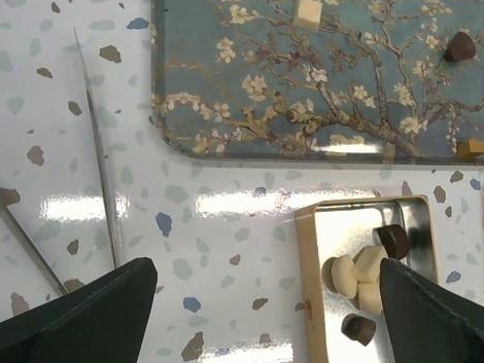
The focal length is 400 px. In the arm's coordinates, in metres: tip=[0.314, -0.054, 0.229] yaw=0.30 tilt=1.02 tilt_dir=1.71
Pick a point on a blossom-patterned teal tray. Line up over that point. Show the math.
Blossom-patterned teal tray: at (365, 89)
Spot straight below the gripper: (212, 264)
Offset right in the image ~ 0.149 m
Offset up in the image ~ 0.178 m
Image right, in the arm's axes = (cos(yaw), sin(yaw)) = (cos(0.30), sin(0.30)) = (0.955, 0.296)
Image up, in the arm's axes = (-sin(yaw), cos(yaw)) = (-0.296, 0.955)
Move = offset right * image right + offset up * image up = 0.149 * (0.955, 0.296) + 0.178 * (-0.296, 0.955) = (0.090, 0.214) m
Goal = tip + move = (0.314, -0.054) + (0.090, 0.214) = (0.404, 0.160) m
Distance to move = sqrt(0.090**2 + 0.214**2) = 0.232 m
Already lined up (within 0.02 m)? 0.232 >= 0.02, so no
